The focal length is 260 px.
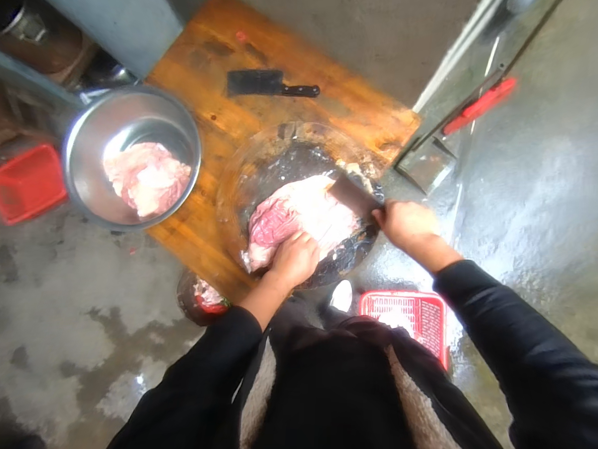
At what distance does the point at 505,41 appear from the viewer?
126.7 cm

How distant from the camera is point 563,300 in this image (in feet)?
3.906

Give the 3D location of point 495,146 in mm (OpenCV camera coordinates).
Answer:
(957, -379, 1255)

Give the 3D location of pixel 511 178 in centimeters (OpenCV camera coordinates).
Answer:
(102.6, -22.4, 124.4)

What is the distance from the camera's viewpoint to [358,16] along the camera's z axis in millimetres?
571

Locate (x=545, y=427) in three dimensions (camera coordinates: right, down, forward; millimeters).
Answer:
(234, 193, 245)

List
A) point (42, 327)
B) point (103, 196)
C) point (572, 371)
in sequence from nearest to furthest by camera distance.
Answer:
point (572, 371) → point (103, 196) → point (42, 327)

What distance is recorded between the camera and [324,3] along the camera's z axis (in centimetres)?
60.9

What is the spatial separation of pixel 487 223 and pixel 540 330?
115.2 centimetres

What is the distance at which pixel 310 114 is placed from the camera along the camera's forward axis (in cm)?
74.3

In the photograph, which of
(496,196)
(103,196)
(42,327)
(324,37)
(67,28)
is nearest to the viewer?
(324,37)

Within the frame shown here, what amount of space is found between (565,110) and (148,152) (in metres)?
1.769

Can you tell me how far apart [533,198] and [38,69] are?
84.52 inches

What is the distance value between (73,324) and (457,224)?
2.080m

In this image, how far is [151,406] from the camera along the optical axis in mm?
280

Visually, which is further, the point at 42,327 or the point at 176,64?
the point at 42,327

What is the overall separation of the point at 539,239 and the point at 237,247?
4.607ft

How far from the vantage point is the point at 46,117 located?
4.684 ft

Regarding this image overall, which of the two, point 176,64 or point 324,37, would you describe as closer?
point 324,37

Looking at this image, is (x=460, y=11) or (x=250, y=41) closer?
(x=460, y=11)

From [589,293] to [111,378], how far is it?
94.53 inches

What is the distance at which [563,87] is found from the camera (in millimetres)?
1213

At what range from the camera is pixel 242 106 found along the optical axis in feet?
2.509
